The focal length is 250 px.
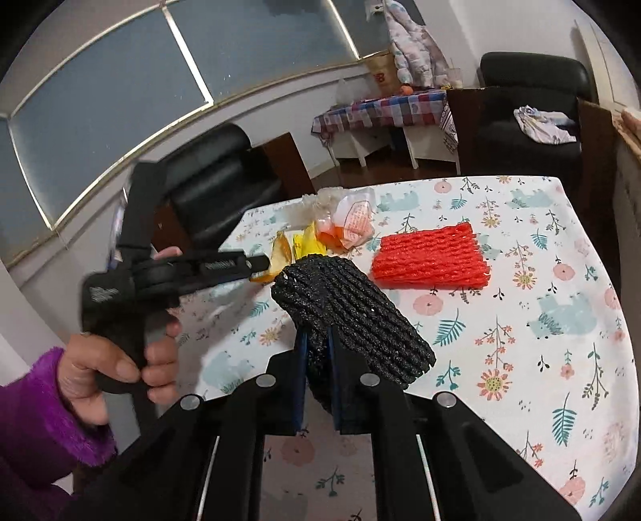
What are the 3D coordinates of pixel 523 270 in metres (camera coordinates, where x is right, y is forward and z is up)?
(0.167, 0.150, 0.001)

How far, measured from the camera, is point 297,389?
0.251 ft

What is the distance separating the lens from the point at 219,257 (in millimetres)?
157

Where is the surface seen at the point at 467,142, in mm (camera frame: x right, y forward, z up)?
(791, 1001, 690)

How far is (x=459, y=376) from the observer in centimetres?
12.2

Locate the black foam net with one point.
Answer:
(349, 317)

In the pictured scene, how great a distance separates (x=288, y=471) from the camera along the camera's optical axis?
0.113 meters

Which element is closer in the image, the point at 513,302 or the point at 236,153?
the point at 513,302

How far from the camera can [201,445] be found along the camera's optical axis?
0.053 metres

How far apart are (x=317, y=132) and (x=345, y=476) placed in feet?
7.481

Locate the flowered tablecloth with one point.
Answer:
(541,321)

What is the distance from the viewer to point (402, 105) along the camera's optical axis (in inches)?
46.95

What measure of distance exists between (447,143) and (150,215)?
147.7cm

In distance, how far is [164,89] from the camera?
3.782 feet

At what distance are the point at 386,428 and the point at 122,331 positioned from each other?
0.162 m

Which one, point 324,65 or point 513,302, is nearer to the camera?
point 513,302

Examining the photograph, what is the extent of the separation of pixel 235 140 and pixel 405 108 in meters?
1.135

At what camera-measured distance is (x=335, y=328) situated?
113 mm

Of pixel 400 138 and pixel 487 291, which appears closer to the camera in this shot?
pixel 487 291
